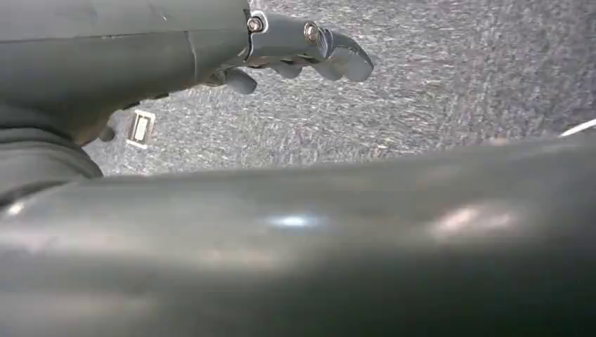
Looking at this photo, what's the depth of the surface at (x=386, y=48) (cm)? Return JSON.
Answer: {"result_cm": 42.7}
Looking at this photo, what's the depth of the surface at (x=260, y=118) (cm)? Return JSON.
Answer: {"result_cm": 51.5}
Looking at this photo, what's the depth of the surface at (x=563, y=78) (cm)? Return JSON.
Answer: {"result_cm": 33.6}
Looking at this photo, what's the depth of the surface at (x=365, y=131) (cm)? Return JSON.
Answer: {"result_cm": 42.6}
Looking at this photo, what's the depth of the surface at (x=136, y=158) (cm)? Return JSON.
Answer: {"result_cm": 66.7}
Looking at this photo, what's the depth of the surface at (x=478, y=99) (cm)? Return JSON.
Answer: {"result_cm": 37.0}
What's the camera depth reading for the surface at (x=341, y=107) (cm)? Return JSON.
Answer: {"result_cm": 44.6}
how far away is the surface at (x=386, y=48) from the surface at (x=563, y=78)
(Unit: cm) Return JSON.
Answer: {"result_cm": 20.6}
